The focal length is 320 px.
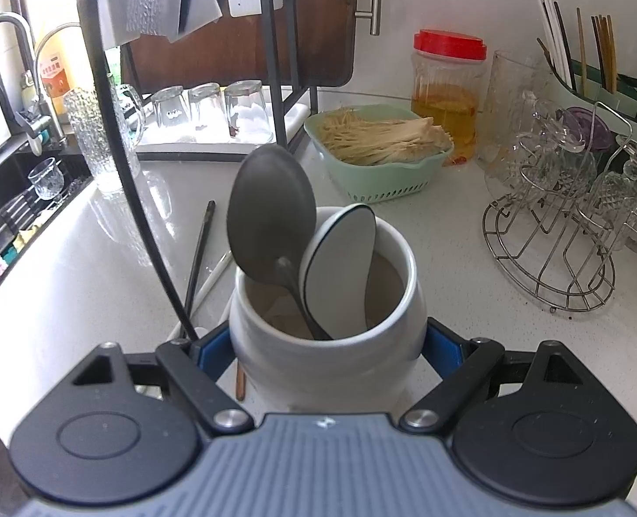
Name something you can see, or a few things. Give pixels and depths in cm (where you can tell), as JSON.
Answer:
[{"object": "red-lidded jar", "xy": [447, 91], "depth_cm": 32.0}, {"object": "sink", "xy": [16, 204]}, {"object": "grey metal spoon", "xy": [270, 222], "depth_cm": 9.4}, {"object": "glass pitcher", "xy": [103, 139]}, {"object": "white ceramic jar", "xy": [322, 362], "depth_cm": 9.2}]

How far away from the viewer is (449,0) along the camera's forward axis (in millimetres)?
293

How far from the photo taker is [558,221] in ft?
0.961

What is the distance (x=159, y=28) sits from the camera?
0.932 feet

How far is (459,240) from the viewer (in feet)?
0.948

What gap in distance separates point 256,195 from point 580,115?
0.303m

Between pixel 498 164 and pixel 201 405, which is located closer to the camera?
pixel 201 405

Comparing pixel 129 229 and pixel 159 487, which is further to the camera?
pixel 129 229

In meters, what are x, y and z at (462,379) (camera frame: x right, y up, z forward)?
(0.034, -0.030, 0.068)

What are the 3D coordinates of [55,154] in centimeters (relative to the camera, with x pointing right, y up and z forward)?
(-61.9, 23.4, 54.0)

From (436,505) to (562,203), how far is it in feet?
1.156

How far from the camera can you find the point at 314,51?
13.54 inches

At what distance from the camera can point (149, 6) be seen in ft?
0.853

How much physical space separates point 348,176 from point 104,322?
10.30 inches

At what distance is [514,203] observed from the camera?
31.8 centimetres

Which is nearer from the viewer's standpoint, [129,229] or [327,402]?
[327,402]

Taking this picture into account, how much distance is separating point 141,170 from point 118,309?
25.1 cm

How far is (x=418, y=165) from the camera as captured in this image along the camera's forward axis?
10.90 inches
